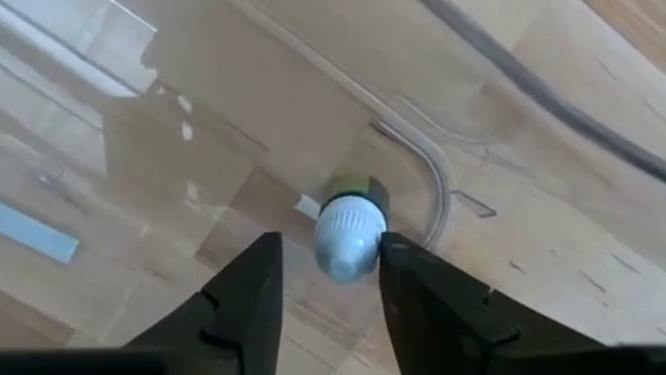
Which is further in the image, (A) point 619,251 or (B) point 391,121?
(A) point 619,251

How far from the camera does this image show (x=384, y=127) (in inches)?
5.82

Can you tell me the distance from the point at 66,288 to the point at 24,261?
0.016m

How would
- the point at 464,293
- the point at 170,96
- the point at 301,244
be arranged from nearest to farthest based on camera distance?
the point at 464,293, the point at 170,96, the point at 301,244

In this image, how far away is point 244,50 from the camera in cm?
13.4

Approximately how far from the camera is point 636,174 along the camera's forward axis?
16.7 cm

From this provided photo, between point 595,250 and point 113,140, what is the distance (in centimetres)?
16.8

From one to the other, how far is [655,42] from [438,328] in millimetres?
134

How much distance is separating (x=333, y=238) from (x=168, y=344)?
0.187 feet

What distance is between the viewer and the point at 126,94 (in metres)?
0.132

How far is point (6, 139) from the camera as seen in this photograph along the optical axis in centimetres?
13.0

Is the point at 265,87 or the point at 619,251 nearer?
the point at 265,87

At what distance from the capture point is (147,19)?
0.415 feet

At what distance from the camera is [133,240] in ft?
0.477

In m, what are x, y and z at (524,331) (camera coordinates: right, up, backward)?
(0.025, -0.019, -0.064)

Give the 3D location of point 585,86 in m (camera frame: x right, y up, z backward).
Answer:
(0.081, 0.033, -0.154)

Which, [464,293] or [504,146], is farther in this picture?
[504,146]

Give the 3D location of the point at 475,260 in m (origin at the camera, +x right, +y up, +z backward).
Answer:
(0.049, -0.025, -0.167)

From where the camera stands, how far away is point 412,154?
0.498ft

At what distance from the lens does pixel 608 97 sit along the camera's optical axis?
0.156 m

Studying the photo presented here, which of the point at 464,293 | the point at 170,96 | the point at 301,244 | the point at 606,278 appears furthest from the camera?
the point at 606,278

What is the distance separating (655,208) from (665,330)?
0.169ft

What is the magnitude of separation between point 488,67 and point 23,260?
0.161m
